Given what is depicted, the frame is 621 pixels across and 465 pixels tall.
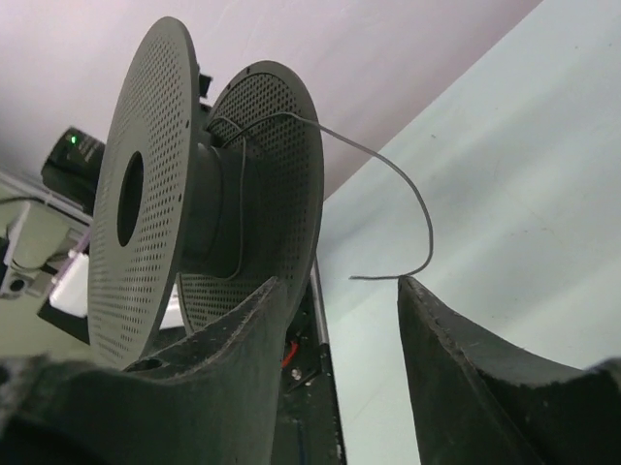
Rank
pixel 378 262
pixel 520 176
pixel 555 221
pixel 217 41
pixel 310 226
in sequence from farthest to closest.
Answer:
pixel 217 41
pixel 378 262
pixel 520 176
pixel 555 221
pixel 310 226

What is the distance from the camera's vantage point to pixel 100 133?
754mm

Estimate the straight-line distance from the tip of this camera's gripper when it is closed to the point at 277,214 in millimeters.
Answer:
86

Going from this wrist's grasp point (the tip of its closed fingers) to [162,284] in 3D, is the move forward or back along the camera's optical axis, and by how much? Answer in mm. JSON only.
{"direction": "forward", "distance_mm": 26}

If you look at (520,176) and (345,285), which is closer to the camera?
(520,176)

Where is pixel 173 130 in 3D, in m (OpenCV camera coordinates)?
(-0.059, -0.045, 0.187)

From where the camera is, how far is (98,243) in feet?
1.002

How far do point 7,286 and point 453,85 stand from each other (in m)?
0.847

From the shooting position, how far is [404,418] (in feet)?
1.376

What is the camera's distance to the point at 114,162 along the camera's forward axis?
0.293m

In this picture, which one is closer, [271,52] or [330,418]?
[330,418]

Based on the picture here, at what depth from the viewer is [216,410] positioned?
6.6 cm

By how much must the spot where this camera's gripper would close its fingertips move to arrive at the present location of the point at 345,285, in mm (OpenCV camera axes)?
(41, 60, 464)

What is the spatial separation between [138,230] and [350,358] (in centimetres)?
37.4

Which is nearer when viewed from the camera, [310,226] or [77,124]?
[310,226]

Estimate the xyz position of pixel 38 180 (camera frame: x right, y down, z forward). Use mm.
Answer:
(-496, -95, 800)

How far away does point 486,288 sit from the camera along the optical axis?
425 millimetres

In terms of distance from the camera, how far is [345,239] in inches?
26.71

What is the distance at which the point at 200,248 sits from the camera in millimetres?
237

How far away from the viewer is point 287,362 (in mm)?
606

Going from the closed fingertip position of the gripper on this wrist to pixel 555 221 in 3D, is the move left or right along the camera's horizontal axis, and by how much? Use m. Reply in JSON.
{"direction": "right", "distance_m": 0.237}

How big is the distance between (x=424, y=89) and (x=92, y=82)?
0.560m

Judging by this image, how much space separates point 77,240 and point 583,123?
2.867 ft

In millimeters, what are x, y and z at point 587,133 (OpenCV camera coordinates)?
(301, -108, 428)

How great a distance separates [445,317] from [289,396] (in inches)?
20.35

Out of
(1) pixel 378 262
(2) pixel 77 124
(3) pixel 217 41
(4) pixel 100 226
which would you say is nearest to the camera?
(4) pixel 100 226

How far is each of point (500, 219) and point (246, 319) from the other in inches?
16.85
